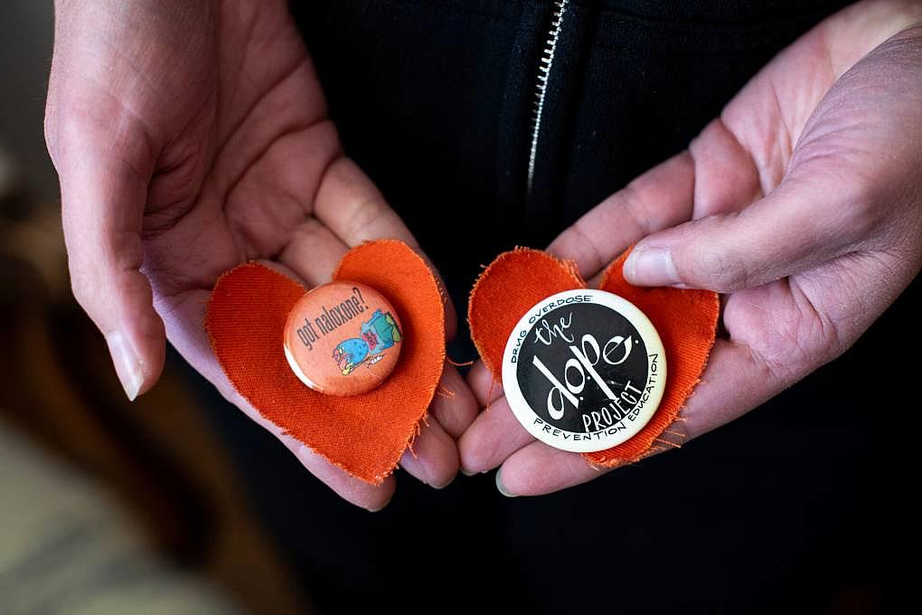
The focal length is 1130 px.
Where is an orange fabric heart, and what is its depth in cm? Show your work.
Pixel: (657, 303)
Edges: (476, 281), (703, 370)
Span in pixels = sqrt((703 - 476)^2 + (370 - 281)^2) = 244 px
Actual span ≈ 6.8 cm
Distance from the camera = focal length * actual span / span in pixels = 1130 * 6.8 / 244 = 31.5 cm
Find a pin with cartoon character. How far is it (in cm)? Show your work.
Pixel: (343, 338)
Edges: (285, 345), (402, 331)
Span in pixels = sqrt((402 - 285)^2 + (345 - 331)^2) = 118 px
Actual span ≈ 3.2 cm
Distance from the camera = focal length * actual span / span in pixels = 1130 * 3.2 / 118 = 30.6 cm
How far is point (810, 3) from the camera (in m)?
0.310
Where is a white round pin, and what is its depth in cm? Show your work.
Pixel: (584, 370)
Edges: (508, 401), (659, 338)
Span in pixels = sqrt((659 - 508)^2 + (401 - 338)^2) = 164 px
Actual span ≈ 4.4 cm
Distance from the camera = focal length * actual span / span in pixels = 1130 * 4.4 / 164 = 30.3 cm
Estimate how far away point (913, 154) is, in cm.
28.0
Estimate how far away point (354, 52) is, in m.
0.328
